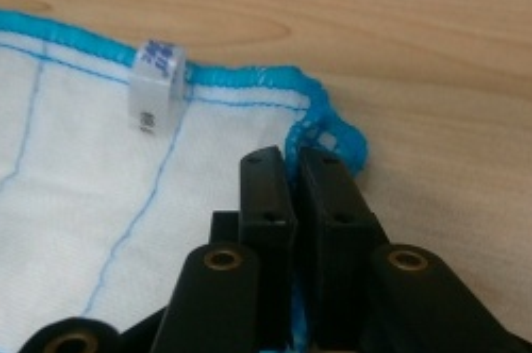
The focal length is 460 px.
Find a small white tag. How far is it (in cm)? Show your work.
Position in the image: (158, 62)
Endpoints: (157, 41), (157, 132)
Size in pixels = 132 - 41 = 91 px
True size ~ 2.4 cm
Depth = focal length * true size / size in pixels = 460 * 2.4 / 91 = 12.1 cm
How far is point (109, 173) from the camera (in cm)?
12.5
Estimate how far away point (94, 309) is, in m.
0.101
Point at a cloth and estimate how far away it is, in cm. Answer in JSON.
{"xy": [52, 237], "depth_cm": 11.7}
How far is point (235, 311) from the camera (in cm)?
6.0
